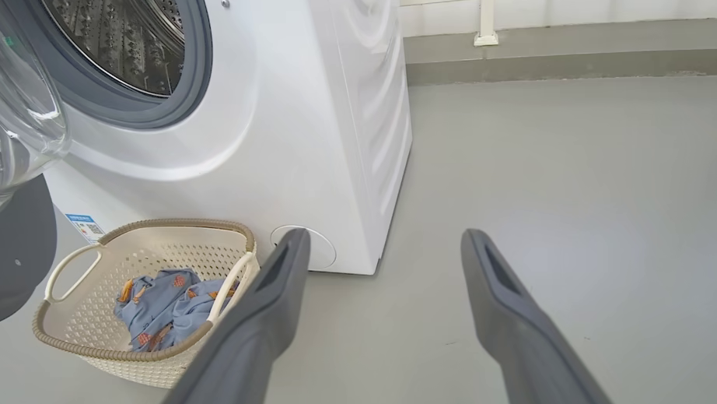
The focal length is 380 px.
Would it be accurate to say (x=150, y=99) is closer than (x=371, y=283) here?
Yes

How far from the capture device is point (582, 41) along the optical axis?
3.291 feet

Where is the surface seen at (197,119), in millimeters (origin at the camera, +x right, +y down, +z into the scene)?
(-202, -104, 491)

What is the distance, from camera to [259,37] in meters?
0.374

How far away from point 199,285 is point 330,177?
22.2 centimetres

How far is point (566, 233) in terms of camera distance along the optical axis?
606 millimetres

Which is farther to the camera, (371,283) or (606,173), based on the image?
(606,173)

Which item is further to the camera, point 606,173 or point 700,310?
point 606,173

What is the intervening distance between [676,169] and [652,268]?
0.867ft

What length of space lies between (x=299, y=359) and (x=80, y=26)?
56.2 cm

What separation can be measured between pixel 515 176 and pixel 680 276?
0.996 ft

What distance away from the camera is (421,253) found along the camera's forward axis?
0.634 m

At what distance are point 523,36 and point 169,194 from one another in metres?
1.048

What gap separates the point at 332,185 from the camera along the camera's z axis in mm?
486

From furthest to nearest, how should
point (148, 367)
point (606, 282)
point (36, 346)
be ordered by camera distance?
point (36, 346), point (606, 282), point (148, 367)

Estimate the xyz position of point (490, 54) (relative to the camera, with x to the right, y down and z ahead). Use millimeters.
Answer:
(368, -407, 1028)

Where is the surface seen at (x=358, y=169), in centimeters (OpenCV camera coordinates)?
(0.2, -4.2, 49.6)

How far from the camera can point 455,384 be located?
1.543 ft

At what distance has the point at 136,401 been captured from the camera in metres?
0.536

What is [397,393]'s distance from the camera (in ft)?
1.566

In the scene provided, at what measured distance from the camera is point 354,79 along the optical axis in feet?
1.520

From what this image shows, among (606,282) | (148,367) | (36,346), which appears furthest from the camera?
(36,346)

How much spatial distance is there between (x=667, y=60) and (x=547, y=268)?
74.5 centimetres
